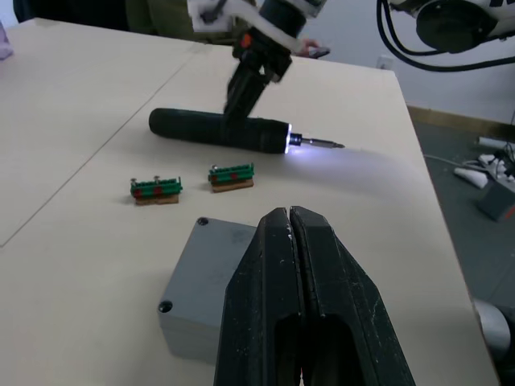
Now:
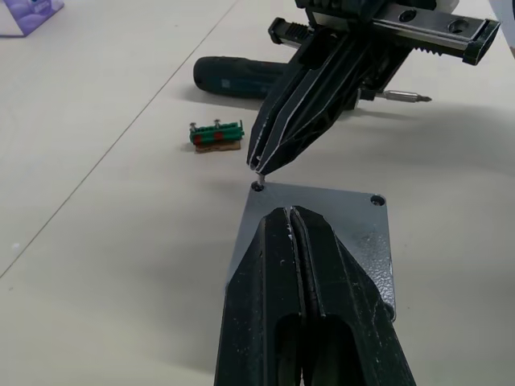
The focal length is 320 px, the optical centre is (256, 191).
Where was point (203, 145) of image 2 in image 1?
[143, 199]
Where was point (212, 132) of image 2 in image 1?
[151, 187]
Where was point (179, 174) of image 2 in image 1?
[118, 226]
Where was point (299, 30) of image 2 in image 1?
moved
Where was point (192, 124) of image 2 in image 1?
[133, 179]
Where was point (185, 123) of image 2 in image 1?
[126, 178]
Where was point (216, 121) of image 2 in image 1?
[156, 177]
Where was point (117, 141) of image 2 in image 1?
[57, 192]
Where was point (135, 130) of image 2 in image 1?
[77, 182]
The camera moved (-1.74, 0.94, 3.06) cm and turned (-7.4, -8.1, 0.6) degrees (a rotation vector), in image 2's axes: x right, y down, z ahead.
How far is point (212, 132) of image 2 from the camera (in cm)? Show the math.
Match in image 1: (151, 187)
Lens distortion: small
Without the rotation = (151, 187) rotated by (7.4, 8.1, -0.6) degrees = (198, 147)
Disparity in y = 147 - 132 = 15 px
Pixels from centre = 147 - 191 = -44 px
Depth = (focal length * move down - pixels from centre * move ahead) / disparity = (320 * 0.94 - (-44) * 3.06) / 15 = (300.8 - (-134.64)) / 15 = 435.44 / 15 = 29.0 cm
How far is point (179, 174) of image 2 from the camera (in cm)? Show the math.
Match in image 1: (118, 226)
Lens distortion: small
Without the rotation = (118, 226) rotated by (7.4, 8.1, -0.6) degrees = (170, 185)
Disparity in y = 185 - 174 = 11 px
Pixels from centre = 185 - 191 = -6 px
Depth = (focal length * move down - pixels from centre * move ahead) / disparity = (320 * 0.94 - (-6) * 3.06) / 11 = (300.8 - (-18.36)) / 11 = 319.16 / 11 = 29.0 cm
